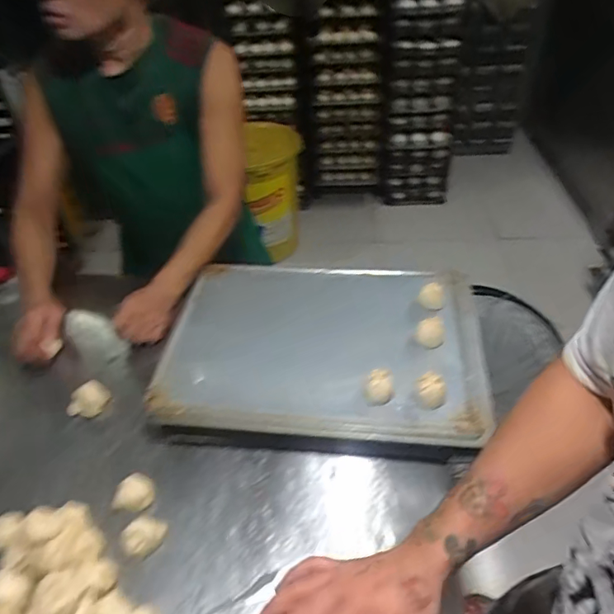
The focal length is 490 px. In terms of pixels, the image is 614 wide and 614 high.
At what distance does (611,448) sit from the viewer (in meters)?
0.439

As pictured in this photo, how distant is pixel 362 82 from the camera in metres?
2.007

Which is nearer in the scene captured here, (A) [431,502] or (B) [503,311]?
(A) [431,502]

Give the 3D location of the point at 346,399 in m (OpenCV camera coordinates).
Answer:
(0.054, 0.128, 0.673)

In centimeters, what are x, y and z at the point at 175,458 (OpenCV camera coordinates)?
(-18.4, 21.1, 68.2)

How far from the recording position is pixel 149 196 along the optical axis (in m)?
1.024

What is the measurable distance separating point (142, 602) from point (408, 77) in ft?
6.491

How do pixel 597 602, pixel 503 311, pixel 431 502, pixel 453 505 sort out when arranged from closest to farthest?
pixel 597 602 → pixel 453 505 → pixel 431 502 → pixel 503 311

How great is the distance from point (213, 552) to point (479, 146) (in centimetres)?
240.9

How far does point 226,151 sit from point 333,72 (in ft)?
4.175

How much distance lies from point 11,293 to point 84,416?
410 mm

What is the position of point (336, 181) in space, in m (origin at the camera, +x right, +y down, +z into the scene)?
(0.139, -0.594, 2.321)

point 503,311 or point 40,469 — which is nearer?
point 40,469

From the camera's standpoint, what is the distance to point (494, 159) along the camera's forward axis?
259.1 cm

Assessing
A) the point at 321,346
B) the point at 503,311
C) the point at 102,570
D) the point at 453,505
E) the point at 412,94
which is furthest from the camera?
the point at 412,94

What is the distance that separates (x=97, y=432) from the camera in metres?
0.722

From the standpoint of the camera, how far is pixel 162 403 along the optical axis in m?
0.679

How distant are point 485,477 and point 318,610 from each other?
0.191m

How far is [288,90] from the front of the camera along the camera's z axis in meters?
2.130

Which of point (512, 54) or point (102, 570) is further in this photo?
point (512, 54)

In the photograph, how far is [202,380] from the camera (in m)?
0.696

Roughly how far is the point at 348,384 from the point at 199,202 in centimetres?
64.0

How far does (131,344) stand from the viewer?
2.676ft
